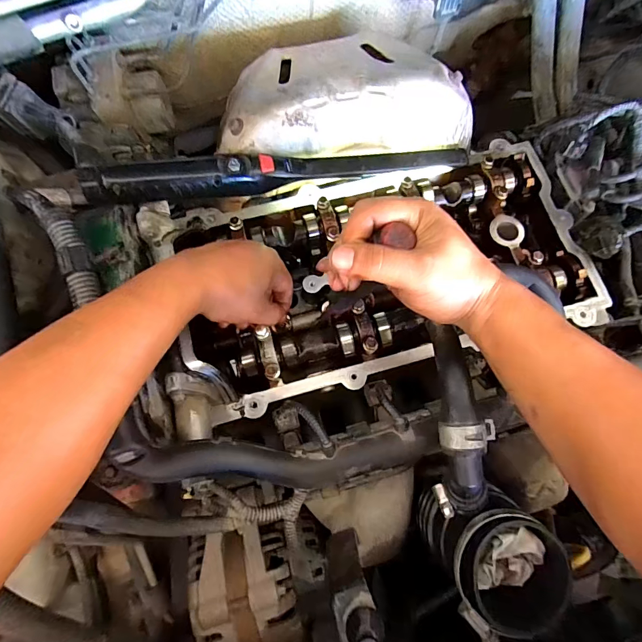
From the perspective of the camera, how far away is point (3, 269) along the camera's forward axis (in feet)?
0.992

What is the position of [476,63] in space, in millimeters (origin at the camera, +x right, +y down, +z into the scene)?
(283, -467, 705)

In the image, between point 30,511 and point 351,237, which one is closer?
point 30,511

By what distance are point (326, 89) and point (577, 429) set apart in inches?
14.17

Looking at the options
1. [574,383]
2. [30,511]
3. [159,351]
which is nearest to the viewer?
[30,511]

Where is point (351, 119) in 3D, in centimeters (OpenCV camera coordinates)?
(3.2, -20.6, 39.6)

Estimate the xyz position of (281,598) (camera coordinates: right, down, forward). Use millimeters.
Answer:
(-36, 248, 346)

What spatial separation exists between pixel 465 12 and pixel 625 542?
0.694 m

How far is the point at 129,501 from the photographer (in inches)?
18.79

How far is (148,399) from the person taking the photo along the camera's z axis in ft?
0.975

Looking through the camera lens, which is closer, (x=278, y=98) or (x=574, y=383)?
(x=574, y=383)

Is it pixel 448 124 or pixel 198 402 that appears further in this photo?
pixel 448 124

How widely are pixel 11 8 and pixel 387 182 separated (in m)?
0.369

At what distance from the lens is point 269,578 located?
35.1 centimetres

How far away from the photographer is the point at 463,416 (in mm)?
268

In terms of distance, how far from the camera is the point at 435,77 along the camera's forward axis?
38.7 centimetres

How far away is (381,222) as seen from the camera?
247 mm

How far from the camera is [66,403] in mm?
200

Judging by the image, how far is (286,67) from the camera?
0.412 meters

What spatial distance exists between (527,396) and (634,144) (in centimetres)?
30.8

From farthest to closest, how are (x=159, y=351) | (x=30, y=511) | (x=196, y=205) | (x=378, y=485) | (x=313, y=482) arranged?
(x=196, y=205) > (x=378, y=485) > (x=313, y=482) > (x=159, y=351) > (x=30, y=511)

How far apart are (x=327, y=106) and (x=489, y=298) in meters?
0.259

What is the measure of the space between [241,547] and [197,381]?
17.2 cm
